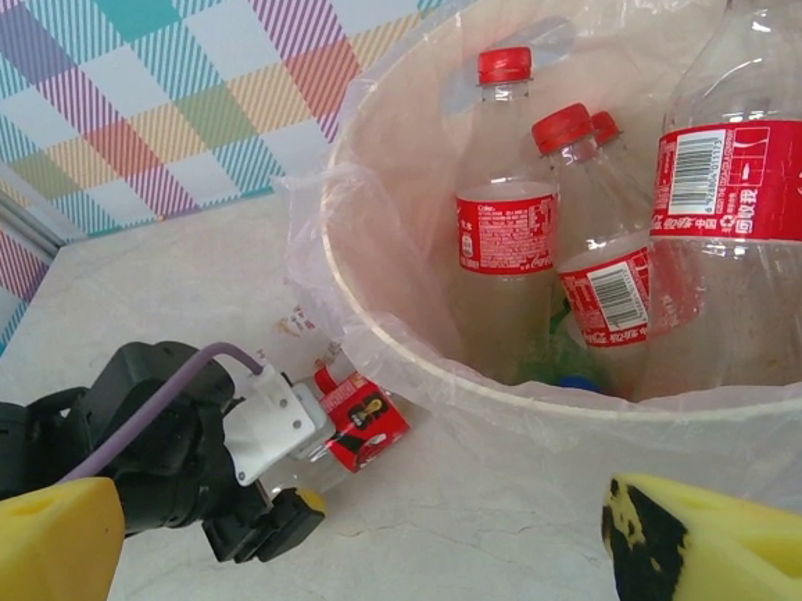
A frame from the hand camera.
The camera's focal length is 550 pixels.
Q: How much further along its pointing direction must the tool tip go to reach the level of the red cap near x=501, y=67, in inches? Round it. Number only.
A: 10
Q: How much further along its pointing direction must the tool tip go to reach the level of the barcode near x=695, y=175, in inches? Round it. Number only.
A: 6
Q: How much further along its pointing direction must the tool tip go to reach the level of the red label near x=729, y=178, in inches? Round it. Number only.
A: 6
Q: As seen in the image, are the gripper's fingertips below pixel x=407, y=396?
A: yes
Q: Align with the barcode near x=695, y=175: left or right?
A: right
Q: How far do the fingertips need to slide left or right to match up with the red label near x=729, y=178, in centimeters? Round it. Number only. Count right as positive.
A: +15
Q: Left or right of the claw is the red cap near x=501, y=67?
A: right
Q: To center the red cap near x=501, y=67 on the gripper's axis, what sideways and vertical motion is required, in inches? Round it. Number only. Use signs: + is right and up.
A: (+3, +2)
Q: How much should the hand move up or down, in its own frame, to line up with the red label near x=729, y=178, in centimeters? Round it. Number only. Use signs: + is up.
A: +2
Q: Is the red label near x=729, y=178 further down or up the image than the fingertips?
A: up
